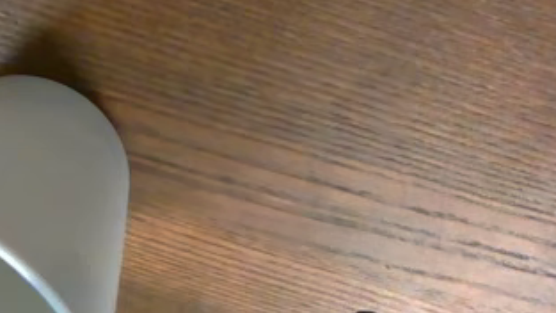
Comparing pixel (x=393, y=120) with pixel (x=98, y=290), the object at greater depth is pixel (x=393, y=120).
The z-distance from the camera to pixel (x=317, y=59) is 15.8 centimeters.
Pixel (x=212, y=54) sits 15.6 centimeters from the camera.
